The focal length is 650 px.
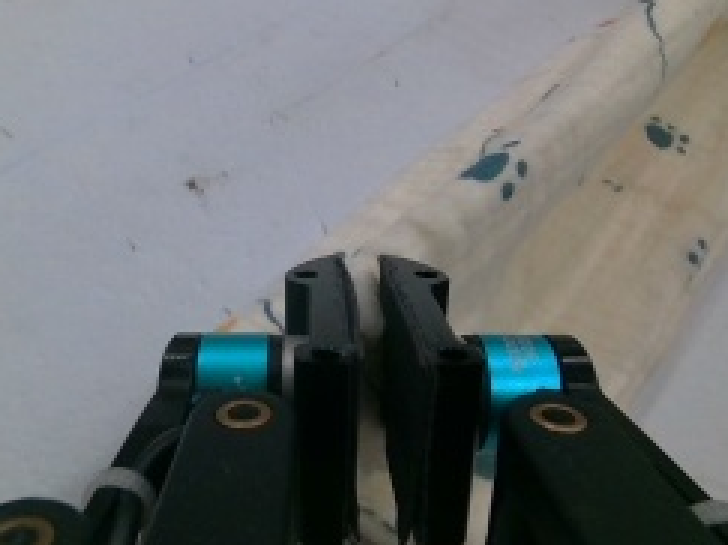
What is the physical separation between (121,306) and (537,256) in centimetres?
11.1

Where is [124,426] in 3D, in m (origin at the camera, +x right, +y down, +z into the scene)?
(-0.052, 0.034, 0.136)

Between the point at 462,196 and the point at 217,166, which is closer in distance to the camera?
the point at 462,196

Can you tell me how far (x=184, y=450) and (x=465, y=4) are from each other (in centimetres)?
25.1

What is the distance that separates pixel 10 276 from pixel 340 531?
11.4 centimetres

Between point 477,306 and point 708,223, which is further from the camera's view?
point 708,223

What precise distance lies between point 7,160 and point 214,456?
0.490 feet

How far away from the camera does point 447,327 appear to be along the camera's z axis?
0.283ft

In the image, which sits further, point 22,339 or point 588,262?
point 588,262

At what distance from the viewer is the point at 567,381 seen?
0.271 ft

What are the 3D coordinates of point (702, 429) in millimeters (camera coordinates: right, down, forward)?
(82, 39, 168)

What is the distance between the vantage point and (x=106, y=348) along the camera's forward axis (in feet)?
0.48

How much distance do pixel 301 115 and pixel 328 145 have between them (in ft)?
0.05

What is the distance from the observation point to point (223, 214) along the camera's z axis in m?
0.18

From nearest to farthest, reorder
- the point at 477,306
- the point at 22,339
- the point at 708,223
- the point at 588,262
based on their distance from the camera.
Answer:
the point at 22,339
the point at 477,306
the point at 588,262
the point at 708,223

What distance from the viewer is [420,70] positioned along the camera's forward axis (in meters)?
0.24

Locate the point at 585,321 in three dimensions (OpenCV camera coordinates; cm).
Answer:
(5.8, 1.3, 17.9)

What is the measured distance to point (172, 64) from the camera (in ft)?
0.70

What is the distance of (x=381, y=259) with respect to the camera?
118 millimetres

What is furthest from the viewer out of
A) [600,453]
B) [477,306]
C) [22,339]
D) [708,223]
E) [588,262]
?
[708,223]

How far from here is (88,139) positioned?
7.27 inches

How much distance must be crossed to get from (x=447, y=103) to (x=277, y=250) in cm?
9.1

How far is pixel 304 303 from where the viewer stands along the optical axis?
100 mm
